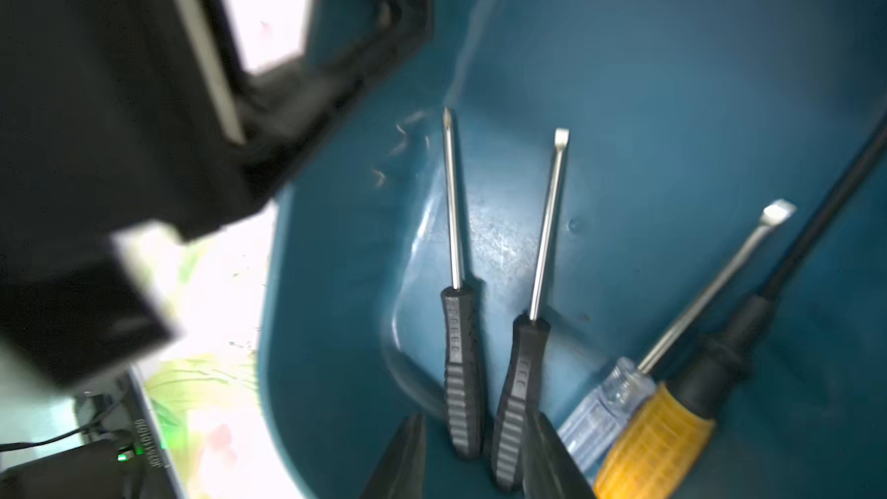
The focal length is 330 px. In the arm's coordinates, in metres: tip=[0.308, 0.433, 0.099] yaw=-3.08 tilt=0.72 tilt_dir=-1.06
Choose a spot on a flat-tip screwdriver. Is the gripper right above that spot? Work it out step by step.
Flat-tip screwdriver: at (519, 379)
Spot straight below the gripper: (509, 396)
Error right in the picture ≈ 0.004 m
Error up in the picture ≈ 0.008 m
Picture right, in the arm's axes = (cos(yaw), sin(yaw)) = (cos(-3.08), sin(-3.08)) = (-0.998, -0.062)
Picture up, in the arm's axes = (-sin(yaw), cos(yaw)) = (0.062, -0.998)
Move = error right × picture right + error up × picture up = 0.004 × (-0.998, -0.062) + 0.008 × (0.062, -0.998) = (-0.003, -0.008) m
New position = tip + move = (0.308, 0.433) + (-0.003, -0.008) = (0.305, 0.425) m
Distance to move = √((-0.003)² + (-0.008)²) = 0.009 m
Lined up (within 0.02 m)? 0.009 < 0.02, so yes
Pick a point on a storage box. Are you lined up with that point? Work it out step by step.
Storage box: at (667, 81)
Spot straight below the gripper: (509, 396)
Error right in the picture ≈ 0.062 m
Error up in the picture ≈ 0.105 m
Picture right, in the arm's axes = (cos(yaw), sin(yaw)) = (cos(-3.08), sin(-3.08)) = (-0.998, -0.062)
Picture up, in the arm's axes = (-sin(yaw), cos(yaw)) = (0.062, -0.998)
Move = error right × picture right + error up × picture up = 0.062 × (-0.998, -0.062) + 0.105 × (0.062, -0.998) = (-0.055, -0.109) m
New position = tip + move = (0.308, 0.433) + (-0.055, -0.109) = (0.253, 0.324) m
Distance to move = √((-0.055)² + (-0.109)²) = 0.122 m
Lined up (within 0.02 m)? 0.122 ≥ 0.02, so no
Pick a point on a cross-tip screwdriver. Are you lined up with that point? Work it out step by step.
Cross-tip screwdriver: at (462, 363)
Spot straight below the gripper: (509, 396)
Error right in the picture ≈ -0.019 m
Error up in the picture ≈ 0.012 m
Picture right, in the arm's axes = (cos(yaw), sin(yaw)) = (cos(-3.08), sin(-3.08)) = (-0.998, -0.062)
Picture up, in the arm's axes = (-sin(yaw), cos(yaw)) = (0.062, -0.998)
Move = error right × picture right + error up × picture up = -0.019 × (-0.998, -0.062) + 0.012 × (0.062, -0.998) = (0.020, -0.011) m
New position = tip + move = (0.308, 0.433) + (0.020, -0.011) = (0.328, 0.422) m
Distance to move = √(0.020² + (-0.011)²) = 0.023 m
Lined up (within 0.02 m)? 0.023 ≥ 0.02, so no
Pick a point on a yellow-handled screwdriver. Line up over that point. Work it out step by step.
Yellow-handled screwdriver: at (662, 440)
Spot straight below the gripper: (509, 396)
Error right in the picture ≈ 0.055 m
Error up in the picture ≈ -0.008 m
Picture right, in the arm's axes = (cos(yaw), sin(yaw)) = (cos(-3.08), sin(-3.08)) = (-0.998, -0.062)
Picture up, in the arm's axes = (-sin(yaw), cos(yaw)) = (0.062, -0.998)
Move = error right × picture right + error up × picture up = 0.055 × (-0.998, -0.062) + (-0.008) × (0.062, -0.998) = (-0.055, 0.005) m
New position = tip + move = (0.308, 0.433) + (-0.055, 0.005) = (0.253, 0.438) m
Distance to move = √((-0.055)² + 0.005²) = 0.055 m
Lined up to begin with (within 0.02 m)? 0.055 ≥ 0.02, so no
